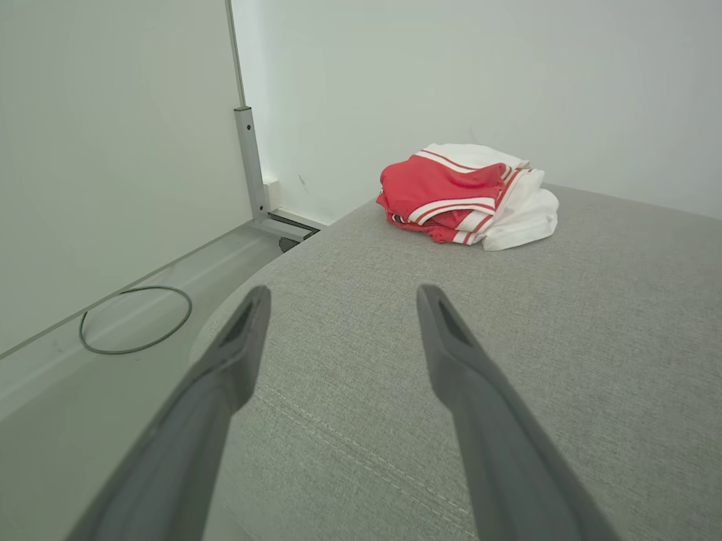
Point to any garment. (468, 195)
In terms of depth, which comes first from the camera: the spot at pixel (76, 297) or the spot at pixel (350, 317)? The spot at pixel (350, 317), it seems.
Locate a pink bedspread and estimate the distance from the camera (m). This photo doesn't show any pink bedspread.
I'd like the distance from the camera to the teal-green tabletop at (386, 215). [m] This photo doesn't show any teal-green tabletop.
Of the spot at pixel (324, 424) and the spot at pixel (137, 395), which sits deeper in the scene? The spot at pixel (137, 395).
